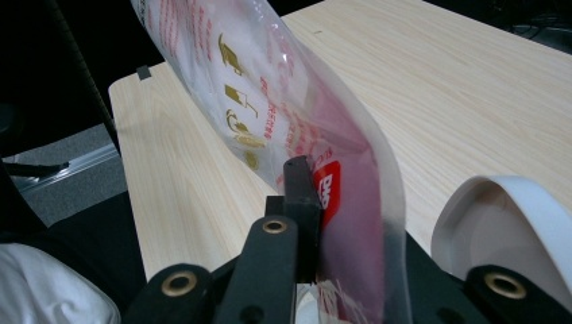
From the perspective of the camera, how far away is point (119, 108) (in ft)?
1.527

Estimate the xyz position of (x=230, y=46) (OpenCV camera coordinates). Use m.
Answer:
(-0.025, -0.052, 0.131)

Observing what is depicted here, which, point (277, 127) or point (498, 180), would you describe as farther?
point (277, 127)

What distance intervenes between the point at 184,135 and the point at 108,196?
96.6 centimetres

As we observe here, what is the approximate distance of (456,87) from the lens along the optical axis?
1.282 feet

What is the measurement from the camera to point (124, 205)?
0.452 meters

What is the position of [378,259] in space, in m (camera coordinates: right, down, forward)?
(0.019, 0.020, 0.060)

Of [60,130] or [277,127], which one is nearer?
[277,127]

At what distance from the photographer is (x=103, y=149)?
132.8cm

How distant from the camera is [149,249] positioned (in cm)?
29.7

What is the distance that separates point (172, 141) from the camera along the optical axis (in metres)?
0.398

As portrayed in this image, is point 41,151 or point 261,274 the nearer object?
point 261,274

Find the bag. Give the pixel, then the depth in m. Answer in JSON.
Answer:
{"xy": [297, 115], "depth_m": 0.116}

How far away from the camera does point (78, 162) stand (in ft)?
4.254

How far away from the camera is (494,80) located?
389 millimetres

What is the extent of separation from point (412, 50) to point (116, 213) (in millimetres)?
519

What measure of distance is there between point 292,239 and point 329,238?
0.015 m

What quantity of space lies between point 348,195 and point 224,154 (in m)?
0.307
